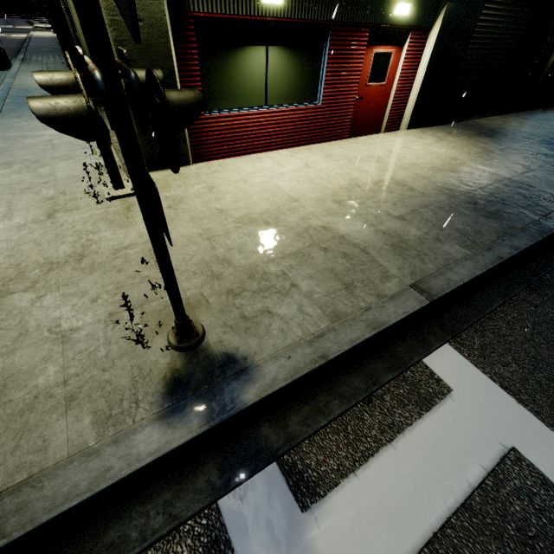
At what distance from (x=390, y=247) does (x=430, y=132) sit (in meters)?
7.16

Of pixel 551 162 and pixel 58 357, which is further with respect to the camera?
pixel 551 162

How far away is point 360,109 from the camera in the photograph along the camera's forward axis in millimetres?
7969

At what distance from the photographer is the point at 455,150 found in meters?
7.68

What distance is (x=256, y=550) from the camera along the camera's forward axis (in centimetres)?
191

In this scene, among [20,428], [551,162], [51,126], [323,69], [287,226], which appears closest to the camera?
[51,126]

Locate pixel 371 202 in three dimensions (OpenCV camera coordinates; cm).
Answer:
(178, -140, 520)

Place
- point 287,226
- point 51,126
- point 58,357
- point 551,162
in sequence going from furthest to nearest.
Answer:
point 551,162 > point 287,226 > point 58,357 > point 51,126

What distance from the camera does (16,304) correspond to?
3.06 m

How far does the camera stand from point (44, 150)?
639 centimetres

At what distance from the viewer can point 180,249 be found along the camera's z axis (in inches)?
153

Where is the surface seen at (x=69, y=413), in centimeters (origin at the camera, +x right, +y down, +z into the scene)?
(-169, 111, 226)

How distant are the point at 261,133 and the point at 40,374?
250 inches

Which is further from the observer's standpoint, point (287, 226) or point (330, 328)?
point (287, 226)

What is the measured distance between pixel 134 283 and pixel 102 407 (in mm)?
1493

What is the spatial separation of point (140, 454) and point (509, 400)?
3408 millimetres

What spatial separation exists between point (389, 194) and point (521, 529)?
16.1 feet

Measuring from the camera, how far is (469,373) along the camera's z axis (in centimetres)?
297

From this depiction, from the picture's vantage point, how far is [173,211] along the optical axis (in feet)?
15.2

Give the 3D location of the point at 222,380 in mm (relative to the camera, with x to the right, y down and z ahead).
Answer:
(-496, 934, 2502)

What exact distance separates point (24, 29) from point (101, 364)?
67.7 m

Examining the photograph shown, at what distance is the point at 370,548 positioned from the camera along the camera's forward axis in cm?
194

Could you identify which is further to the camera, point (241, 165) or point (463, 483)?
point (241, 165)
